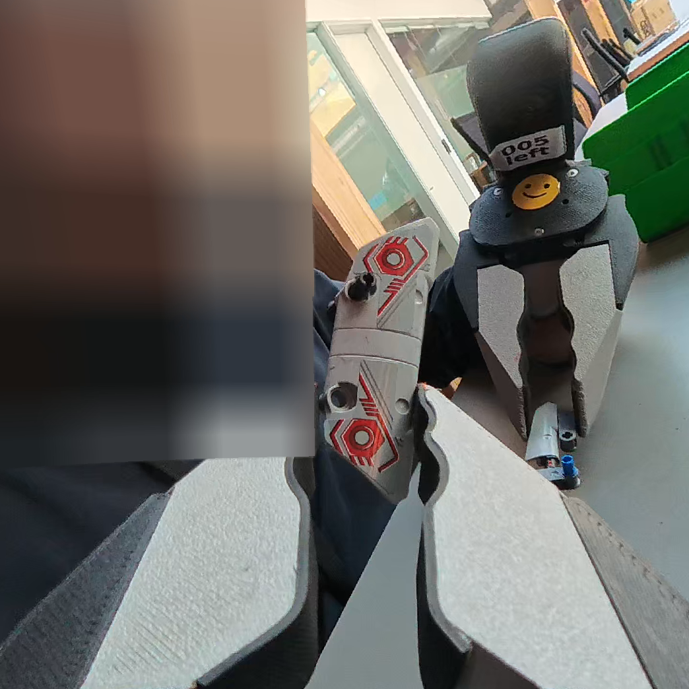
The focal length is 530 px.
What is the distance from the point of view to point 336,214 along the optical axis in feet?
3.72

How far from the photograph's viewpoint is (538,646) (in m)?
0.06

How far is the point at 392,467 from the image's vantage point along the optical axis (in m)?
0.13

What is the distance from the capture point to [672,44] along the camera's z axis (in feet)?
8.17

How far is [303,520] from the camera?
0.287 ft

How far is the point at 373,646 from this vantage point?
231 mm

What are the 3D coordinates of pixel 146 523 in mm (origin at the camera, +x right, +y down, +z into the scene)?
(-33, 30, 86)

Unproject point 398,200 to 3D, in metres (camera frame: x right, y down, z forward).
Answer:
(0.506, -1.214, 5.070)

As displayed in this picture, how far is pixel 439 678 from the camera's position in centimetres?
6.7

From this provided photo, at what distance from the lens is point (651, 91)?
23.23 inches

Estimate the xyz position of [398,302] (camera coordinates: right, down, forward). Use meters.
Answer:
(0.015, -0.010, 0.150)

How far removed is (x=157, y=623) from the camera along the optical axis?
67 mm
